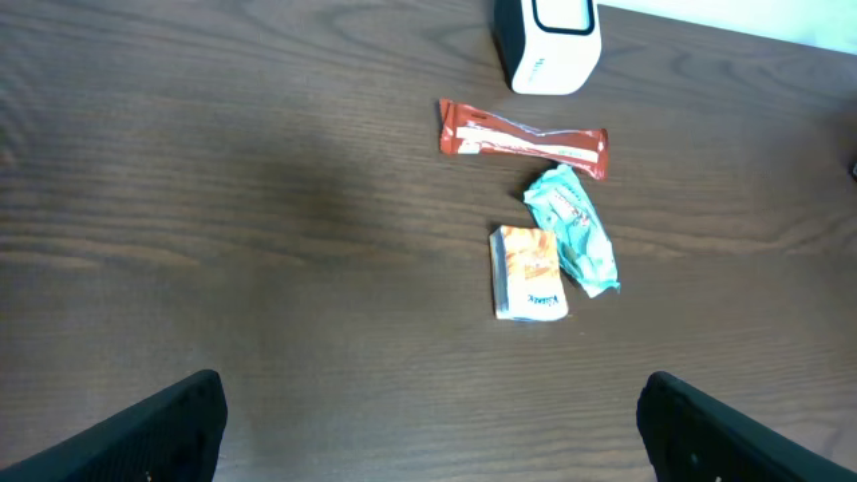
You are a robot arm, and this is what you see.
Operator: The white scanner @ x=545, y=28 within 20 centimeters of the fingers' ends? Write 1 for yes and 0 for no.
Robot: 0
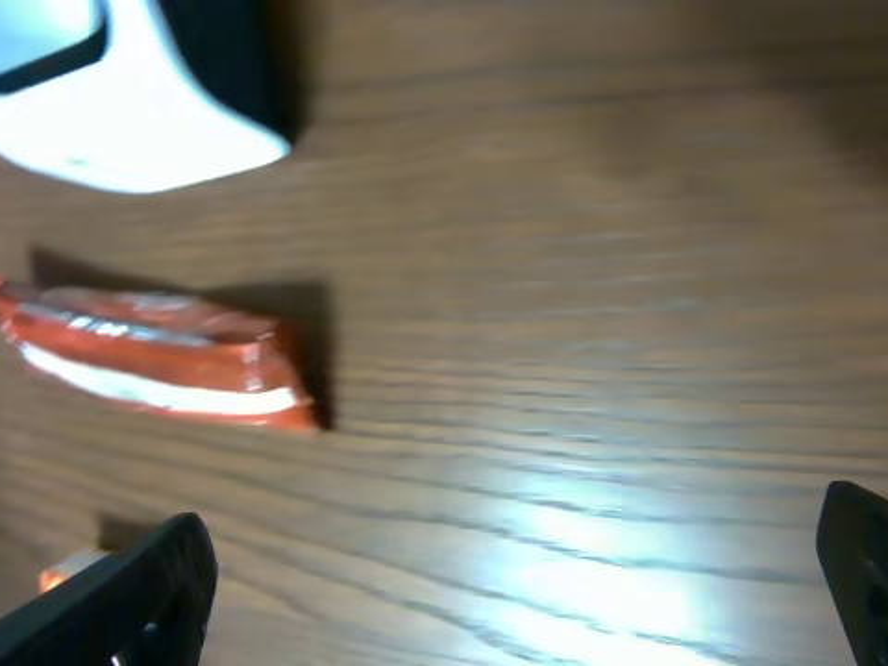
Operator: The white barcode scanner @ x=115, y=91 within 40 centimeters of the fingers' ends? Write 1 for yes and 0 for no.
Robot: 1
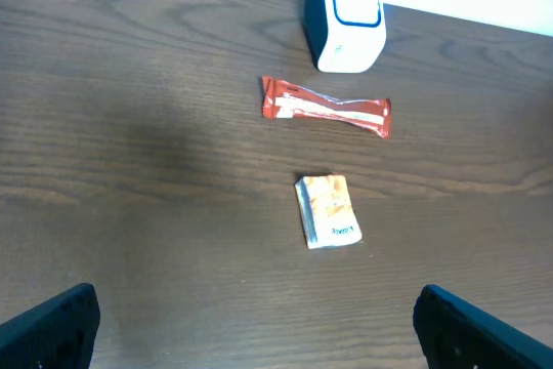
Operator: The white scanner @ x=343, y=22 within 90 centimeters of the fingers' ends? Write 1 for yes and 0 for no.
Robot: 1
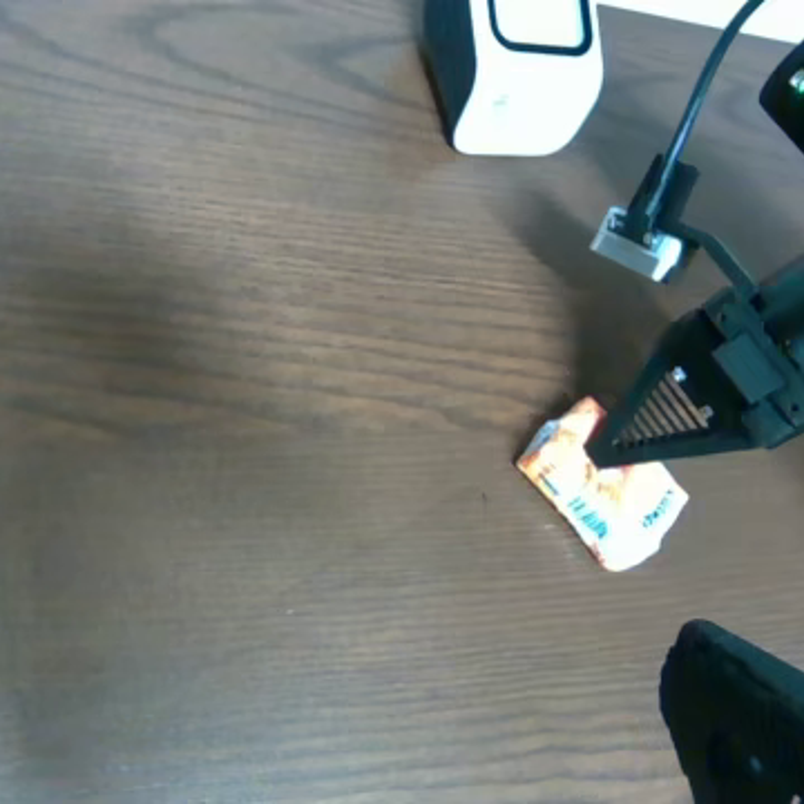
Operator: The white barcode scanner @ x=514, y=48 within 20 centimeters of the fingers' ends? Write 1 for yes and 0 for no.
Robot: 0
